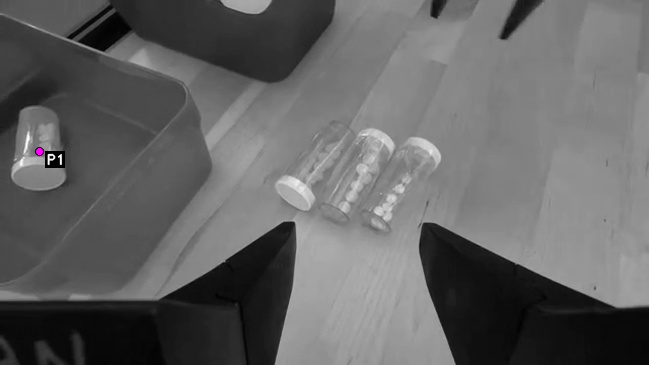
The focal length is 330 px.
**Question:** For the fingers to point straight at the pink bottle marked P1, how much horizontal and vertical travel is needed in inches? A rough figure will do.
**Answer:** Left by 8 inches / up by 0 inches

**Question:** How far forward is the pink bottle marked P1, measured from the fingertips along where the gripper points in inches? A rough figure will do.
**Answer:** 5 inches

